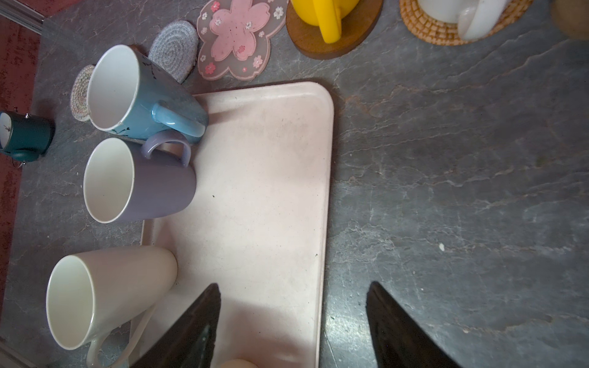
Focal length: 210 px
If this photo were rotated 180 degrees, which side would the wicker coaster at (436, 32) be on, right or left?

Left

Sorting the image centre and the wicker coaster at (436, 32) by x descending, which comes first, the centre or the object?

The object

